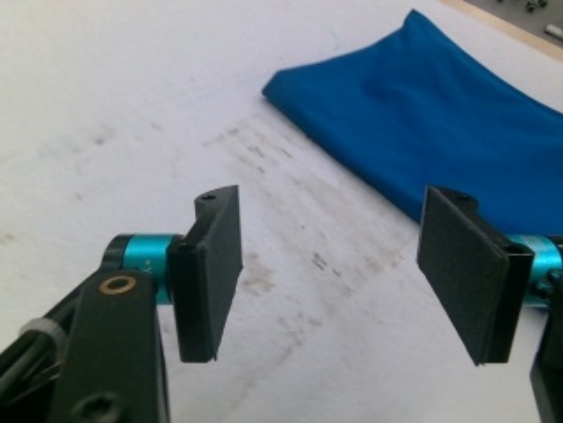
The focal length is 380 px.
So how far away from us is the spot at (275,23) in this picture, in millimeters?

~344 millimeters

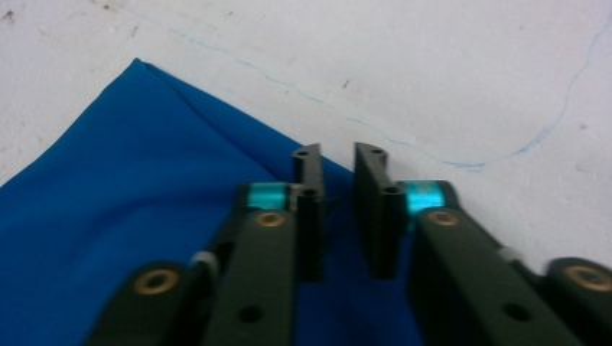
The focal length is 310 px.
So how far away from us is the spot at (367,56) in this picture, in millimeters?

~136 millimeters

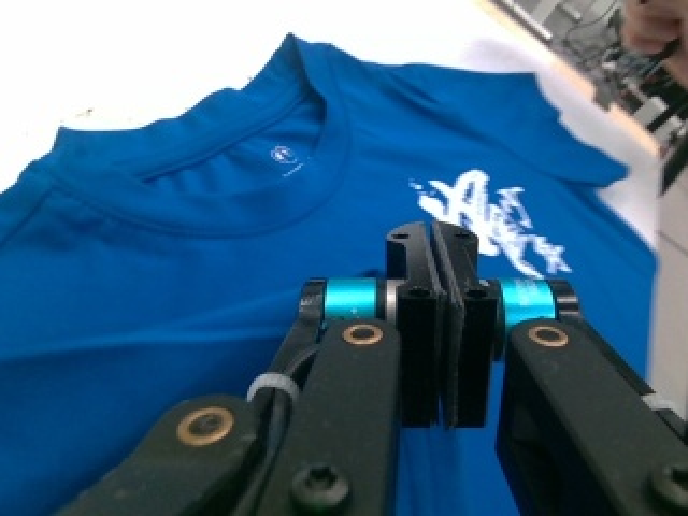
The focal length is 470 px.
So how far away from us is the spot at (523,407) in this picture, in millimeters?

~71 millimeters

